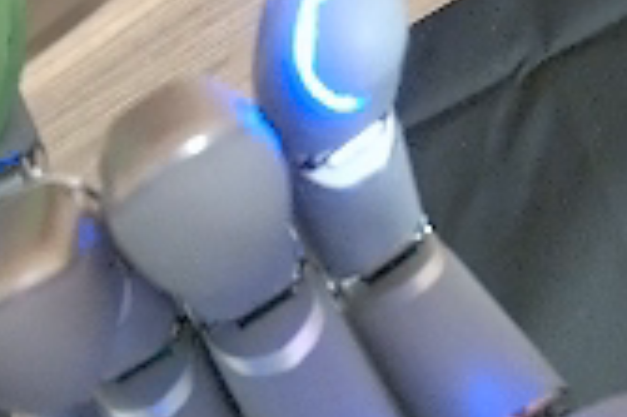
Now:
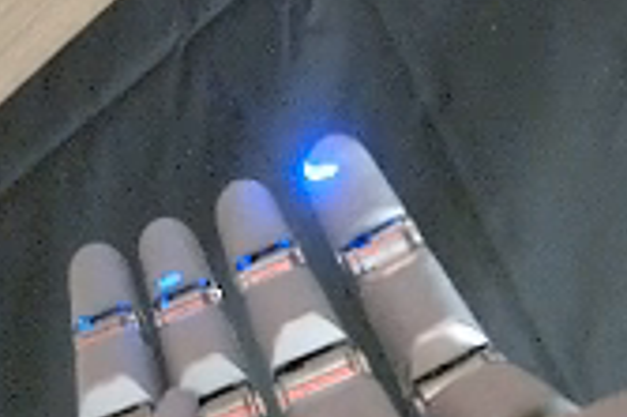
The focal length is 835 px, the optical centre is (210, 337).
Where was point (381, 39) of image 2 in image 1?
out of view
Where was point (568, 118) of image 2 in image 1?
out of view
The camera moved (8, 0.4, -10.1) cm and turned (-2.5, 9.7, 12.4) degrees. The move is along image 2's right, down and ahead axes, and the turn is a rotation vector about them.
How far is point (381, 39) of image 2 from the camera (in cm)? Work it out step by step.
In image 1: out of view, so can't triangulate
Estimated depth: about 54.2 cm
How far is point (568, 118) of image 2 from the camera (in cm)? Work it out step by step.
In image 1: out of view, so can't triangulate
Estimated depth: about 51.8 cm
